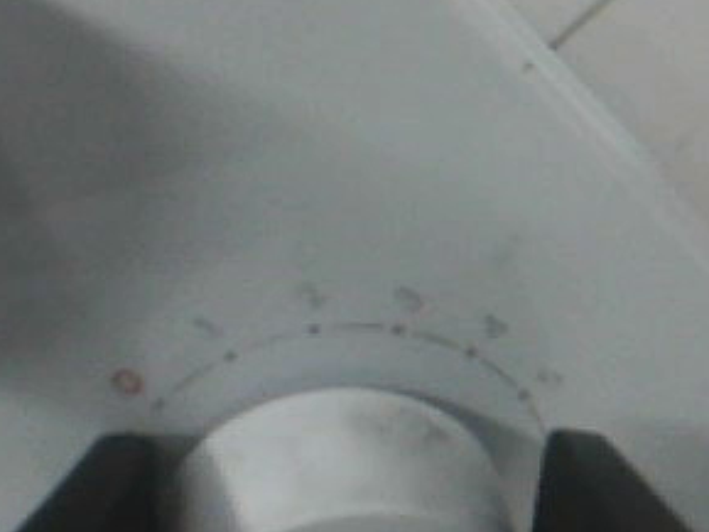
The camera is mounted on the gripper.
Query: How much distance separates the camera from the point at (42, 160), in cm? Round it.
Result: about 11 centimetres
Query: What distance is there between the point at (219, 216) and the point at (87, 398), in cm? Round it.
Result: about 2 centimetres
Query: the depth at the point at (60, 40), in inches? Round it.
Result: about 4 inches
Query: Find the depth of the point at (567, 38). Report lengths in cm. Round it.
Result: about 40 centimetres
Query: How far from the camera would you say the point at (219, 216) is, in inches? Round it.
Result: about 4 inches
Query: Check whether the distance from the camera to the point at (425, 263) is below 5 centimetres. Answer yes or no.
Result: no
